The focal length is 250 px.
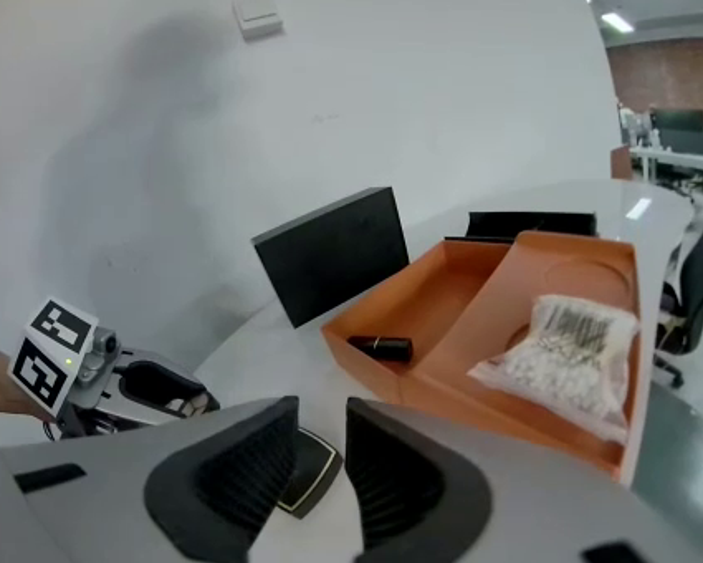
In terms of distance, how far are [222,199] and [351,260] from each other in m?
0.32

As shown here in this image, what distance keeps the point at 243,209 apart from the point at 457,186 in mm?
574

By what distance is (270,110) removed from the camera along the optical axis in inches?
17.69

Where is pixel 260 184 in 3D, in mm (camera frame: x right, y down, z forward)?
(-193, -210, 494)

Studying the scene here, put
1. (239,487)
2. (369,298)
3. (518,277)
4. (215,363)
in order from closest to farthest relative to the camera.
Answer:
(239,487) < (518,277) < (369,298) < (215,363)

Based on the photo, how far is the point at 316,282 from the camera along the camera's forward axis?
38.8 cm

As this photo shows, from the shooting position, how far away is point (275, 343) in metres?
0.37

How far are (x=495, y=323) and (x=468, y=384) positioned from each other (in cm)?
7.0

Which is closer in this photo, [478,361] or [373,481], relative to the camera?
[373,481]

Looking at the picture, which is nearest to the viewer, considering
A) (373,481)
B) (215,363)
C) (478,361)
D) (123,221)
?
(373,481)

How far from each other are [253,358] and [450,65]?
0.85 m

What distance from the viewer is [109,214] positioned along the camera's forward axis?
389 millimetres

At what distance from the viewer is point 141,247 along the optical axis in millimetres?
438

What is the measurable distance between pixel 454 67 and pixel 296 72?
44.2 centimetres

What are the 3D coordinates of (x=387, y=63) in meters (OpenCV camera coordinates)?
(0.100, -0.525, 0.494)

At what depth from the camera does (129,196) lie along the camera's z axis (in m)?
0.40

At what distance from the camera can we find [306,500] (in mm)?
153

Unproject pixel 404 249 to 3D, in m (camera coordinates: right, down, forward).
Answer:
(0.096, -0.058, 0.449)

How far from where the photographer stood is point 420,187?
24.89 inches

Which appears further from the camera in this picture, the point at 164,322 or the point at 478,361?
the point at 164,322

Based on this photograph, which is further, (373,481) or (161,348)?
(161,348)

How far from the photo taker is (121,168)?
37.0 cm

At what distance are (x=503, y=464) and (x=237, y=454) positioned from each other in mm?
77
